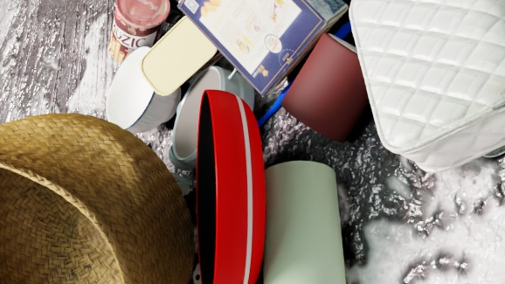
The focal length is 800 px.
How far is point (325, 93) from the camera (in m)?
0.76
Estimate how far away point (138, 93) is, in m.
1.03
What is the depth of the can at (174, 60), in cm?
97.5
